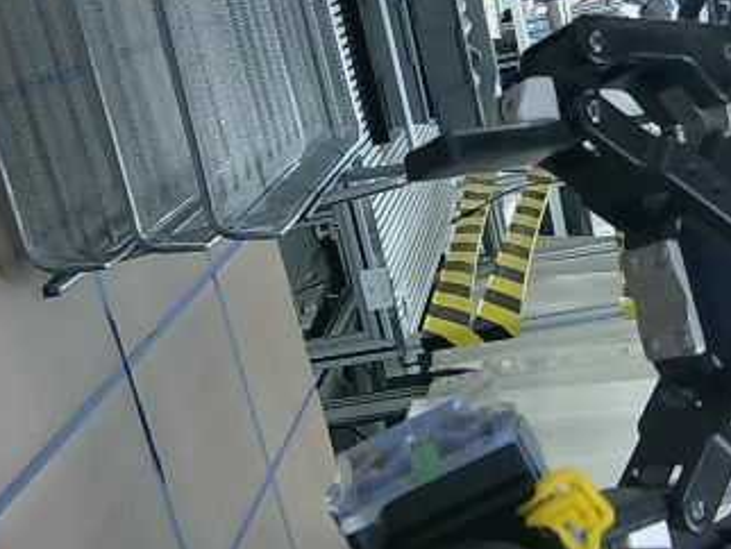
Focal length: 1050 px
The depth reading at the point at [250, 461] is 44.7 in.
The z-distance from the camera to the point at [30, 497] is 28.9 in.
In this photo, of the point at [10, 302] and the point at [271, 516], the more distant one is the point at [271, 516].
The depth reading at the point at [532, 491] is 6.7 in.
